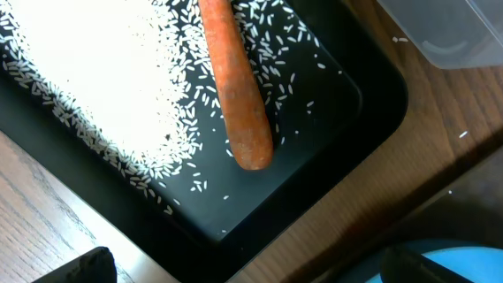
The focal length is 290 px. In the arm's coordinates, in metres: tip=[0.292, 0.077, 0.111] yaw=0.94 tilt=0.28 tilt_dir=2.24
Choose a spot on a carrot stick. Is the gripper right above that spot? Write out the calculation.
Carrot stick: at (242, 107)
Going straight down, the gripper lands at: (232, 175)
Error right in the picture ≈ 0.005 m
Error up in the picture ≈ 0.049 m
Picture right, in the arm's axes = (cos(yaw), sin(yaw)) = (cos(0.94), sin(0.94)) = (0.590, 0.808)
Picture up, in the arm's axes = (-sin(yaw), cos(yaw)) = (-0.808, 0.590)
Move = error right × picture right + error up × picture up = 0.005 × (0.590, 0.808) + 0.049 × (-0.808, 0.590) = (-0.037, 0.033) m
Target = tip + move = (0.292, 0.077) + (-0.037, 0.033) = (0.255, 0.110) m
Length of the move = √((-0.037)² + 0.033²) = 0.050 m
Lined up (within 0.02 m)? 0.050 ≥ 0.02, so no
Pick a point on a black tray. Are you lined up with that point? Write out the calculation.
Black tray: at (203, 257)
Going straight down, the gripper lands at: (232, 175)
Error right in the picture ≈ -0.022 m
Error up in the picture ≈ -0.063 m
Picture right, in the arm's axes = (cos(yaw), sin(yaw)) = (cos(0.94), sin(0.94)) = (0.590, 0.808)
Picture up, in the arm's axes = (-sin(yaw), cos(yaw)) = (-0.808, 0.590)
Move = error right × picture right + error up × picture up = -0.022 × (0.590, 0.808) + (-0.063) × (-0.808, 0.590) = (0.038, -0.055) m
Target = tip + move = (0.292, 0.077) + (0.038, -0.055) = (0.330, 0.022) m
Length of the move = √(0.038² + (-0.055)²) = 0.067 m
Lined up (within 0.02 m)? 0.067 ≥ 0.02, so no
